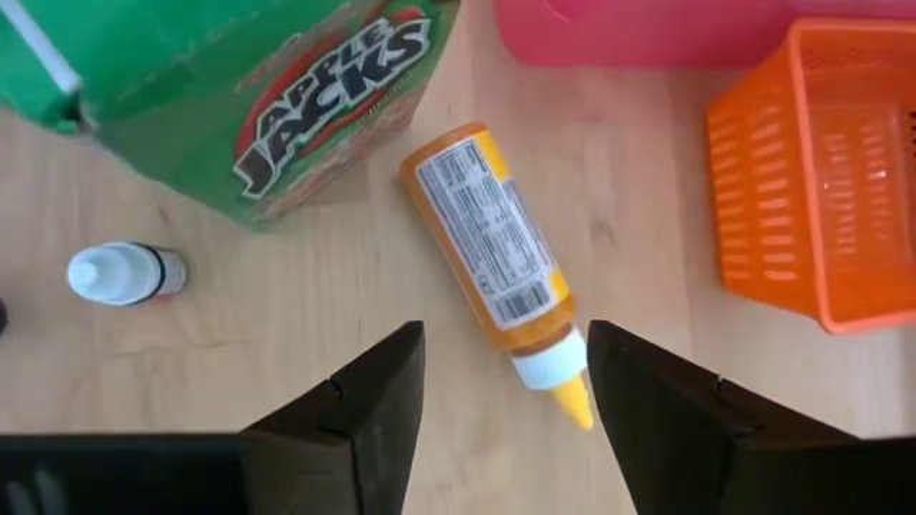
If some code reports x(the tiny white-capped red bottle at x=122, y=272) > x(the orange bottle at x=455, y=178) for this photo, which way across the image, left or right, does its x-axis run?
left
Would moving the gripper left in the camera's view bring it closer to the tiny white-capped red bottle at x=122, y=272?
yes
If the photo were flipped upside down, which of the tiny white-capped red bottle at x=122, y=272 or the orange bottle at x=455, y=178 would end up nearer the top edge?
the tiny white-capped red bottle
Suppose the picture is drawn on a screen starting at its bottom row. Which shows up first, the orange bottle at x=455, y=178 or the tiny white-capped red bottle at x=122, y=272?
the tiny white-capped red bottle
